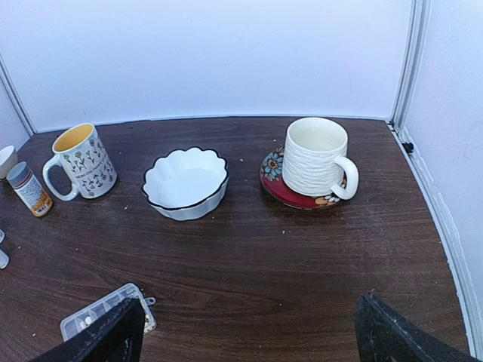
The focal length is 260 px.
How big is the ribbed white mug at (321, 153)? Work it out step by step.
True size ≈ 12.2 cm
Endpoints: (318, 196), (325, 118)
Size in pixels = √((325 − 318)² + (196 − 118)²) = 78 px
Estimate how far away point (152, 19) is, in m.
0.47
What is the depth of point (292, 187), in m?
0.39
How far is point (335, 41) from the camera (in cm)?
47.0
